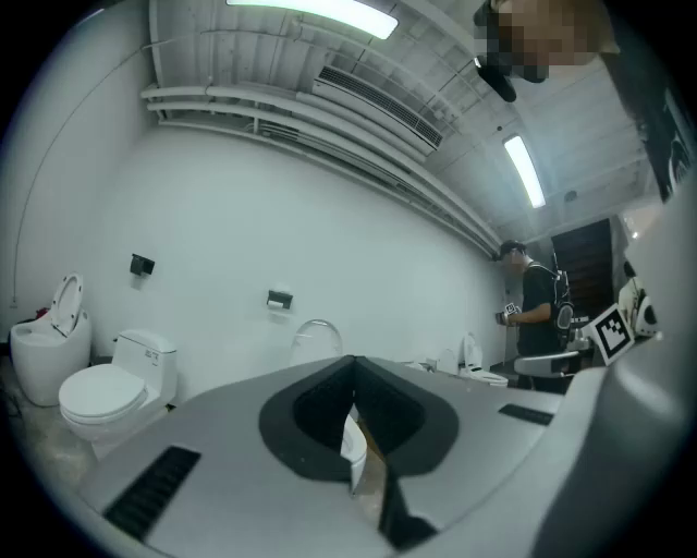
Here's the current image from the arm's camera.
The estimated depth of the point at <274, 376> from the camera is 0.073 m.
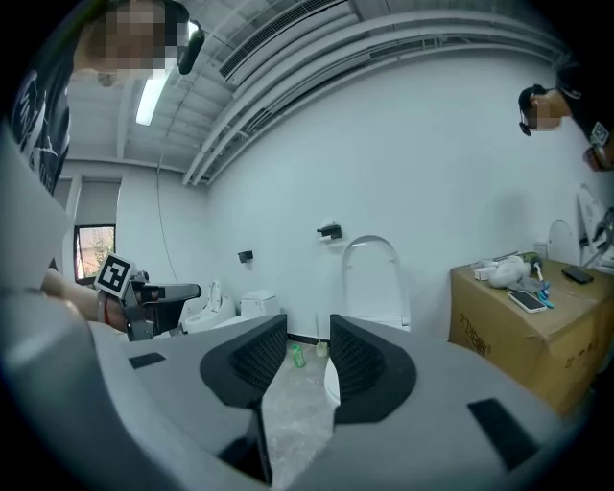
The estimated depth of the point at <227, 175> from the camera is 1.953 m.
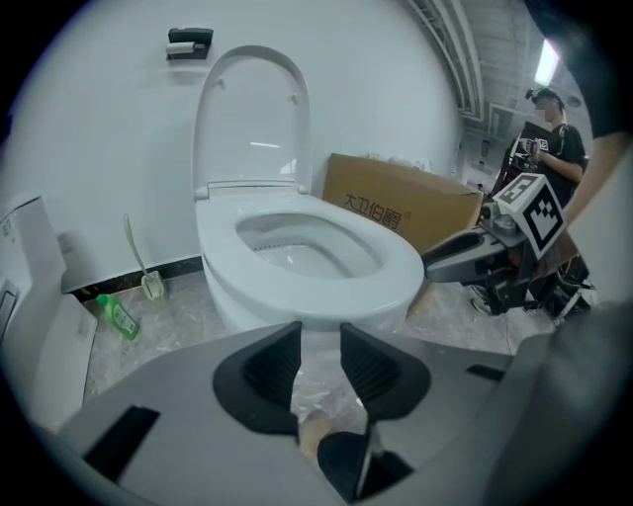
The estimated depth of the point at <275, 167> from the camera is 0.466 m.
